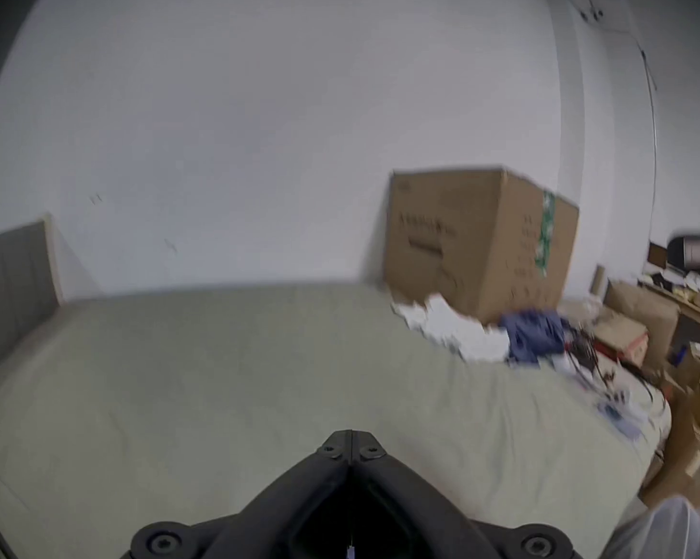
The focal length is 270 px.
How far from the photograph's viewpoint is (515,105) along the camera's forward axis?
126.9cm

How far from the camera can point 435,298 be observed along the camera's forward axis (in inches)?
33.20

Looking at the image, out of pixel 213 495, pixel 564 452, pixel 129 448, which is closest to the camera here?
pixel 213 495

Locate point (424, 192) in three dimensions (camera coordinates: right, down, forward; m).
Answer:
(0.275, -0.333, 0.970)

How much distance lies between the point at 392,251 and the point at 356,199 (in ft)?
0.916

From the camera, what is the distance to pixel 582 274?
1.792 metres

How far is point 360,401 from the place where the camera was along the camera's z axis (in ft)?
1.511

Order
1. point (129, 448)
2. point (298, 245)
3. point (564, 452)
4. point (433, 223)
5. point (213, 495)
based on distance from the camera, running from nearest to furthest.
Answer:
point (213, 495) → point (129, 448) → point (564, 452) → point (433, 223) → point (298, 245)

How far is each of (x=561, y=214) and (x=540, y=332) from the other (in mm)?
450

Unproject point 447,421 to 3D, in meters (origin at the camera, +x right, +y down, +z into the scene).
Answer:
(0.173, 0.247, 0.415)

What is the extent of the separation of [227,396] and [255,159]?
2.884 ft

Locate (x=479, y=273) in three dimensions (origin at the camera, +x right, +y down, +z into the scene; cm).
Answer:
(37.4, -2.5, 73.3)

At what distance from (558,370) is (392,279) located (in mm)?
775

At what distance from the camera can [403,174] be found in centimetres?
110.2

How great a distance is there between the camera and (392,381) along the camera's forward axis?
0.527 metres

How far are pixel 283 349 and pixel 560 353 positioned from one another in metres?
0.796

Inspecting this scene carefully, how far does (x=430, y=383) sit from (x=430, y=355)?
121mm

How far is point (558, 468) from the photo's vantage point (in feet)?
0.934

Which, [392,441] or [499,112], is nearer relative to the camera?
[392,441]

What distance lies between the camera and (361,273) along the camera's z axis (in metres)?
1.271

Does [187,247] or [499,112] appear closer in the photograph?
[187,247]

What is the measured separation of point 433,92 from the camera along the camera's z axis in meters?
1.110

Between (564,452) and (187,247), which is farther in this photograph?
(187,247)
